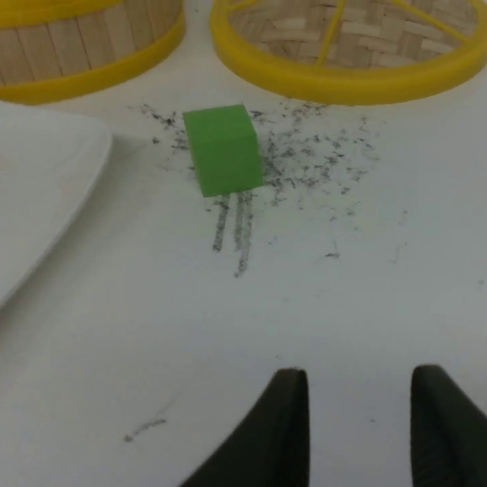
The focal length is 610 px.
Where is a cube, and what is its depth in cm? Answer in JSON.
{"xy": [220, 130], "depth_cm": 33.1}
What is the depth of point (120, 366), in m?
0.260
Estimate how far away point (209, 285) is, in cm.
29.4
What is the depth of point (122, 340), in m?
0.270
